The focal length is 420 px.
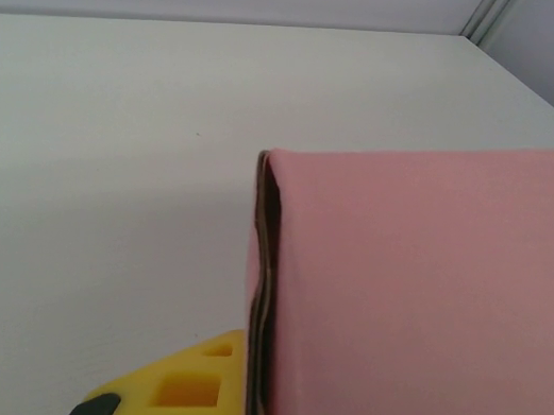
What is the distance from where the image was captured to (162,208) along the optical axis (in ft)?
0.863

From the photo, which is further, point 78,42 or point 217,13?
point 217,13

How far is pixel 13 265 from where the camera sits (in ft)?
0.687

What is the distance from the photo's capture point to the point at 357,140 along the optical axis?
1.251 feet

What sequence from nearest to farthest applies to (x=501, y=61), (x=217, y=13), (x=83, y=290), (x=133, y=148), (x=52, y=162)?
(x=83, y=290) → (x=52, y=162) → (x=133, y=148) → (x=217, y=13) → (x=501, y=61)

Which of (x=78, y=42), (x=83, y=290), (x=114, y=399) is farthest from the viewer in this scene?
(x=78, y=42)

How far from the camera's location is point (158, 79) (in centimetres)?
35.0

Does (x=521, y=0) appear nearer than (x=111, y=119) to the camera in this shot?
No

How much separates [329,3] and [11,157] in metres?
0.447

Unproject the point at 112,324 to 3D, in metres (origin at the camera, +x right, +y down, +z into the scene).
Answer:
(-0.082, 0.058, 0.207)

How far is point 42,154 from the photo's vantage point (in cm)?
26.0

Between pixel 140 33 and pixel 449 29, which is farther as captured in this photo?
pixel 449 29

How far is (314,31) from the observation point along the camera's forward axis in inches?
19.98

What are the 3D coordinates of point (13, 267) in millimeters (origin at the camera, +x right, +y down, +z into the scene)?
(-135, 31, 209)

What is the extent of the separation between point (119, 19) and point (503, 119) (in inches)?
17.58

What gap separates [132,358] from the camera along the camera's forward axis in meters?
0.200

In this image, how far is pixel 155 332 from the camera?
0.211 meters

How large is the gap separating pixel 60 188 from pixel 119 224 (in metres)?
0.044

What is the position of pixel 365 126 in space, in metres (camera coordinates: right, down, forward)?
(0.084, -0.078, 0.400)

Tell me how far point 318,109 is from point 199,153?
5.58 inches

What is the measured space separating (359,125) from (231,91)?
0.126 m

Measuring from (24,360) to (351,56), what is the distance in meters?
0.444

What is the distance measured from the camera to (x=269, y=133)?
1.141 feet
